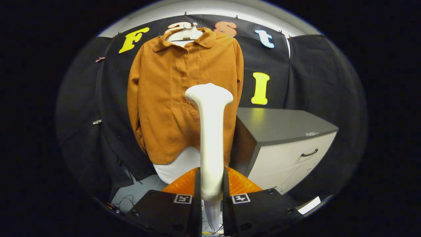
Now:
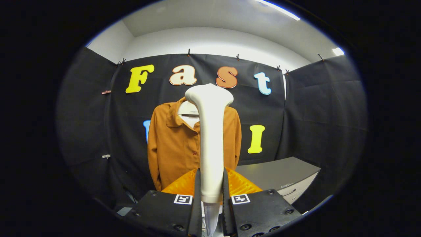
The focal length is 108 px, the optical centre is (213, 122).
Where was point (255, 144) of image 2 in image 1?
[259, 94]
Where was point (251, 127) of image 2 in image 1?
[254, 74]
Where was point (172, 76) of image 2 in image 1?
[167, 30]
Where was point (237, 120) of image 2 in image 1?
[237, 47]
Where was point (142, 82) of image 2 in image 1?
[136, 41]
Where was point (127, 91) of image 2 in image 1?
[120, 51]
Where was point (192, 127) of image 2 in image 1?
[182, 49]
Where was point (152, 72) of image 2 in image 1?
[147, 32]
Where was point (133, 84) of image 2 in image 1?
[126, 44]
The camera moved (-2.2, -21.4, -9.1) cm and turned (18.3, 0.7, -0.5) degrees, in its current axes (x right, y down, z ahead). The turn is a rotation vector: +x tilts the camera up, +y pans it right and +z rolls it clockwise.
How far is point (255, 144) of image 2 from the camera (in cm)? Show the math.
In image 1: (259, 94)
Lens distortion: too large to triangulate
Depth by eye ≈ 93.9 cm
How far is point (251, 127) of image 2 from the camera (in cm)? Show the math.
In image 1: (254, 74)
Lens distortion: too large to triangulate
Depth by eye ≈ 92.4 cm
